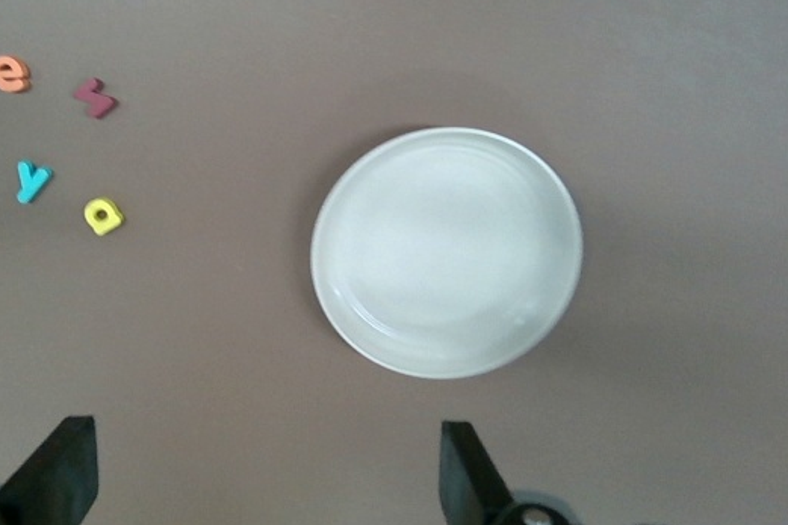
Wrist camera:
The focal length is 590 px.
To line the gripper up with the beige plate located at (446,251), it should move 11.8 cm to the right and 0.1 cm up.
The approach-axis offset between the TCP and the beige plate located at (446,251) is 29.1 cm.
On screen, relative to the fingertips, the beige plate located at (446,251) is higher.
